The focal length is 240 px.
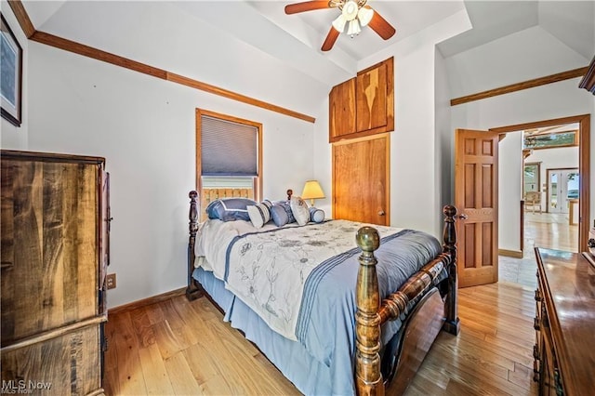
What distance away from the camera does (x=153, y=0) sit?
6.66 feet

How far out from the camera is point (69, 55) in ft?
6.81

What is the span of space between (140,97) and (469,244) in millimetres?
4200

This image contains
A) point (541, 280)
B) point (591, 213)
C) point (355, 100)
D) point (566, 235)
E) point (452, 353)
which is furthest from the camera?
point (566, 235)

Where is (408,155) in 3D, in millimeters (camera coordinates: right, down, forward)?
(1469, -559, 3184)

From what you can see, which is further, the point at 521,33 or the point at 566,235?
the point at 566,235

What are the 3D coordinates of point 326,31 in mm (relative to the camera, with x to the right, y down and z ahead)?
(353, -2014, 2906)

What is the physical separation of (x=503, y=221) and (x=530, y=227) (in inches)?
161

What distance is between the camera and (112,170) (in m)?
2.29

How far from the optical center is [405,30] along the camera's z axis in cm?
294

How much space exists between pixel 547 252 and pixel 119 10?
3590mm

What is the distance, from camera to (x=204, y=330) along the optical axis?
208cm

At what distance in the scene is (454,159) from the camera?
10.6 ft

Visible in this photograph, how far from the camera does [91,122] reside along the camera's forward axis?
218 centimetres

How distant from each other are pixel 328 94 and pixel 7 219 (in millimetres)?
4021

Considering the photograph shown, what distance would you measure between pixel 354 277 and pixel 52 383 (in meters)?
1.52

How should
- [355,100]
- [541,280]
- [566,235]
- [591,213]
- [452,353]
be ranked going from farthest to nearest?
1. [566,235]
2. [355,100]
3. [591,213]
4. [452,353]
5. [541,280]

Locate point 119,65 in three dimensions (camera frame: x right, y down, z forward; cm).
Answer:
(-172, -128, 233)

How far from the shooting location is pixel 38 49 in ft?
6.33

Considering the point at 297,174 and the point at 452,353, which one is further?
the point at 297,174

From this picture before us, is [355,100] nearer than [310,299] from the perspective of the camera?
No

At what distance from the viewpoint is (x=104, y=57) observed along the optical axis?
2.24 metres

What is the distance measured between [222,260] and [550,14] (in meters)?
3.85
